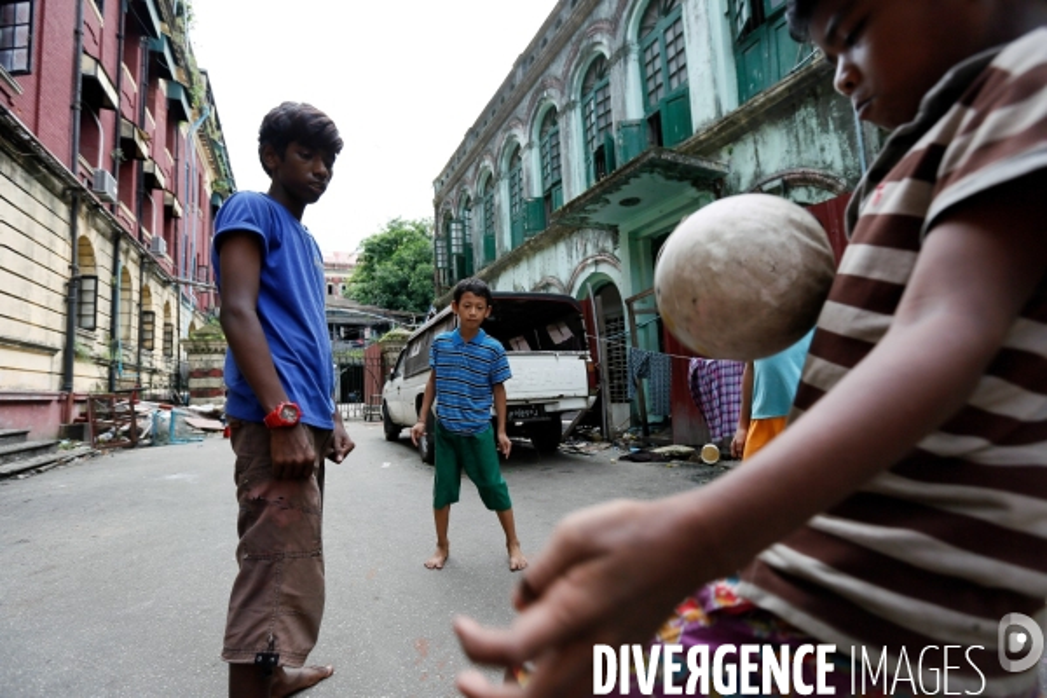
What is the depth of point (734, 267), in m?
0.827
